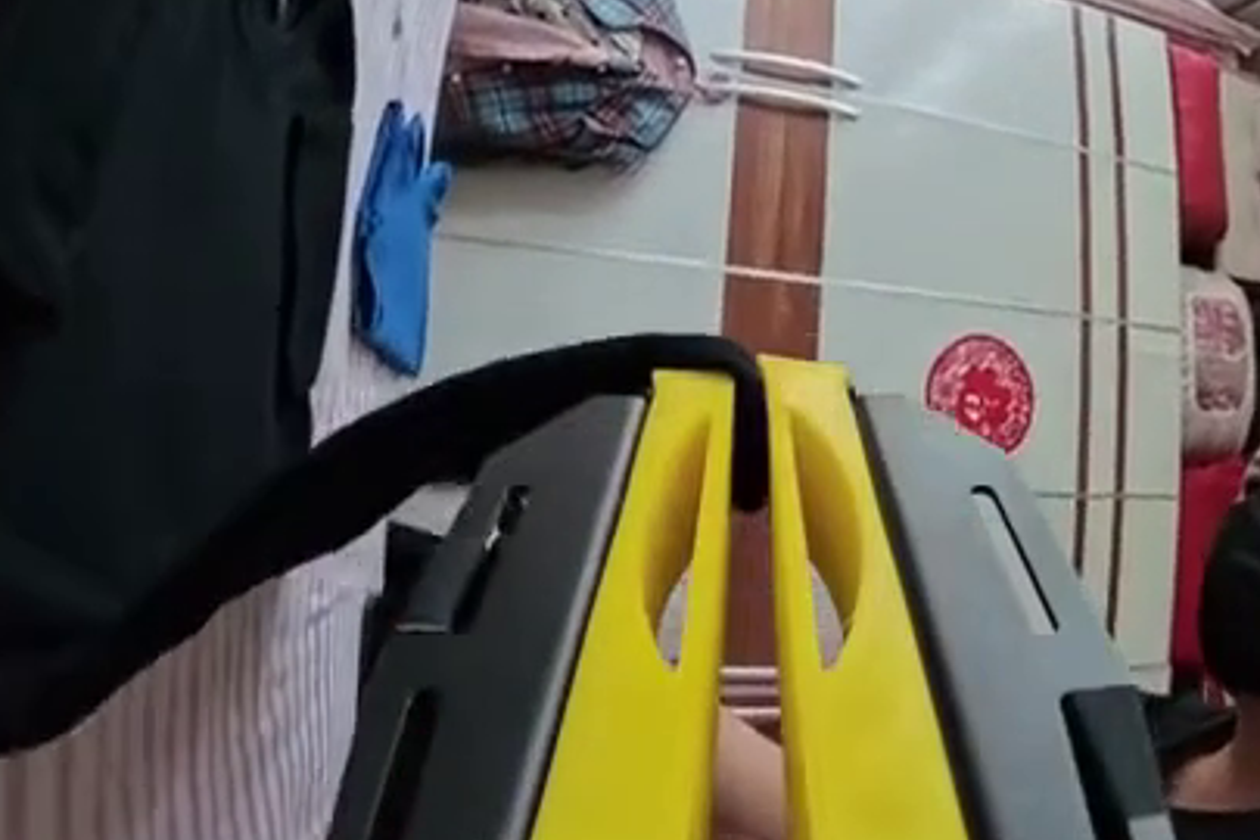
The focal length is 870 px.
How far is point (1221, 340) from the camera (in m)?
2.17
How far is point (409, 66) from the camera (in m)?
0.91
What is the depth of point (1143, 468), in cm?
207.9
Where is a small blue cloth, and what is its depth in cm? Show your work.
Location: (399, 185)
Opposite edges: (380, 358), (414, 117)
Size in the image = √((414 − 380)² + (358 − 117)²) = 243 px
True size ≈ 24.0 cm
Distance = focal length × true size ÷ size in the image = 870 × 24.0 ÷ 243 = 85.9 cm
